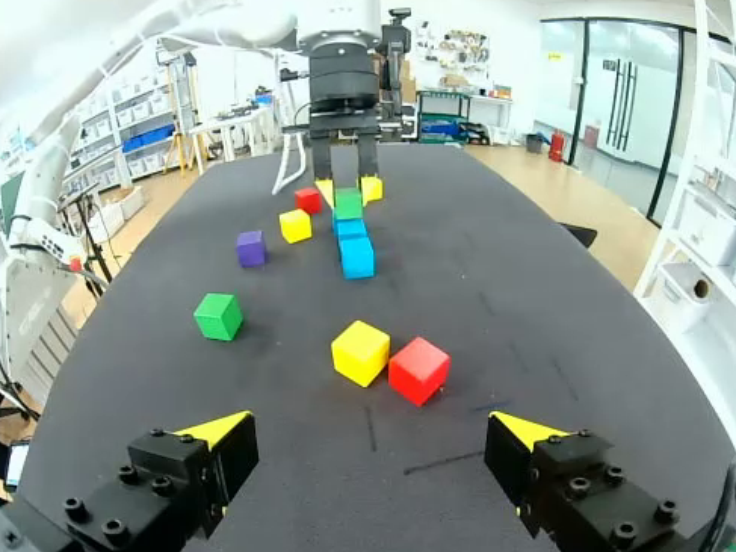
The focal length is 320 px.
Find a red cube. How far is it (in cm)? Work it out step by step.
Location: (419, 368)
Opposite edges: (397, 391), (438, 349)
Size in pixels = sqrt((438 - 397)**2 + (391 - 349)**2) = 59 px
Physical size ~ 4.1 cm
Depth = focal length * physical size / size in pixels = 320 * 4.1 / 59 = 22.2 cm
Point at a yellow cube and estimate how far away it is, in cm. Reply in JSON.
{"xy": [361, 350], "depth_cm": 21.5}
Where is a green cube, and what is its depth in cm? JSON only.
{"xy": [216, 315], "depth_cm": 24.0}
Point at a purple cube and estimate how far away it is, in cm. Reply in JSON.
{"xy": [250, 244], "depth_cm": 32.8}
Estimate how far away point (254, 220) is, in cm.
44.1
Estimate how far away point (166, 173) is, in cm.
347.6
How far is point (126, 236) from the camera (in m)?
2.120
